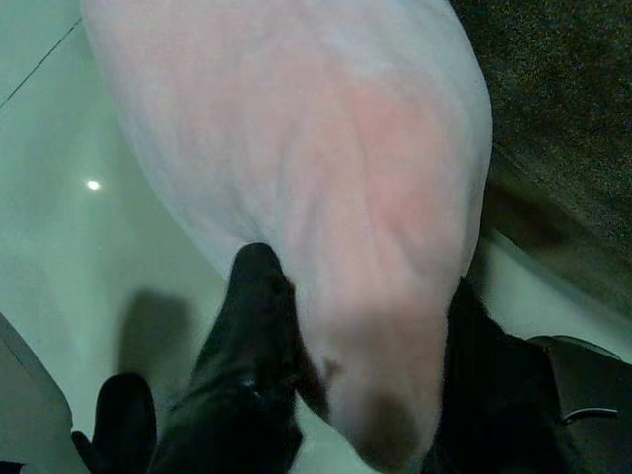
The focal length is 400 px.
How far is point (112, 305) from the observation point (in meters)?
0.548

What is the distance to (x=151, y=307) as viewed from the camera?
0.542 m

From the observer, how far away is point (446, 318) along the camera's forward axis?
6.2 cm

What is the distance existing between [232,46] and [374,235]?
0.055 meters

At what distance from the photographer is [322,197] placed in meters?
0.066

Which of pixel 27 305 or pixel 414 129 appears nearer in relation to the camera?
pixel 414 129

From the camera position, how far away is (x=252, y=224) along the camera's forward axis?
88 mm

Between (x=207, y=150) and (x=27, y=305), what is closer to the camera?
(x=207, y=150)

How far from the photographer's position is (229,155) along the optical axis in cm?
8.6

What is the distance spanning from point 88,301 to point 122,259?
7.7 cm

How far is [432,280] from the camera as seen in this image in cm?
6.1

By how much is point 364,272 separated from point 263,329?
0.059 ft

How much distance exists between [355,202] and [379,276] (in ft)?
0.039

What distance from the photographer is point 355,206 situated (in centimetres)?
6.3

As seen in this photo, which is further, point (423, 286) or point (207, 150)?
point (207, 150)

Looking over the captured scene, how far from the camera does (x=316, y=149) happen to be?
6.8 centimetres

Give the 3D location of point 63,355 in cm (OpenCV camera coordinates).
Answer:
(-34.7, 16.8, 55.0)

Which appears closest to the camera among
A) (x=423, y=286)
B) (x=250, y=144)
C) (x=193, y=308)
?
(x=423, y=286)

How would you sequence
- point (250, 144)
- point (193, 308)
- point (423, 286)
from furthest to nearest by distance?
1. point (193, 308)
2. point (250, 144)
3. point (423, 286)

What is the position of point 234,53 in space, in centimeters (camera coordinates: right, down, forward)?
(-1.8, -3.8, 8.6)

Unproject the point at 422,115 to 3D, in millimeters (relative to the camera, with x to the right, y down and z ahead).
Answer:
(18, -20, 67)

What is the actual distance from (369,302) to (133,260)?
1.807ft
